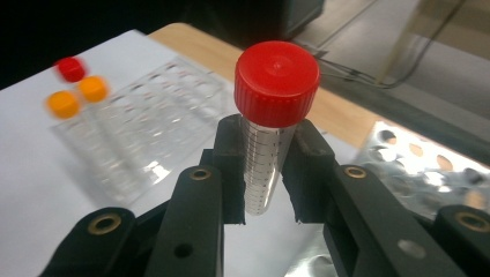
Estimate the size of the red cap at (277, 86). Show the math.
Real size ≈ 2.1 cm
Opposite edges: (277, 42), (277, 127)
Apparent size = 127 - 42 = 85 px
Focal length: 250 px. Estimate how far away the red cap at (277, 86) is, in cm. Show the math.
Distance from the camera = focal length · real size / apparent size = 250 · 2.1 / 85 = 6.2 cm
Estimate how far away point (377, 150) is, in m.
0.224
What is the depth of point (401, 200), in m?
0.195
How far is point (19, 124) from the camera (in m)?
0.324
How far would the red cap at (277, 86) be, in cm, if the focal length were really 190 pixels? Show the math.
Distance from the camera = focal length · real size / apparent size = 190 · 2.1 / 85 = 4.7 cm
